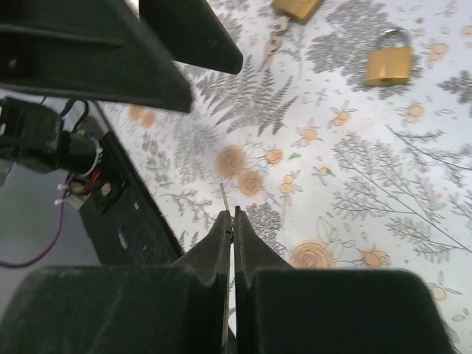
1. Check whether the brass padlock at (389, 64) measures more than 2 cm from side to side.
yes
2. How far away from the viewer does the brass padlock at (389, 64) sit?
26.0 cm, roughly.
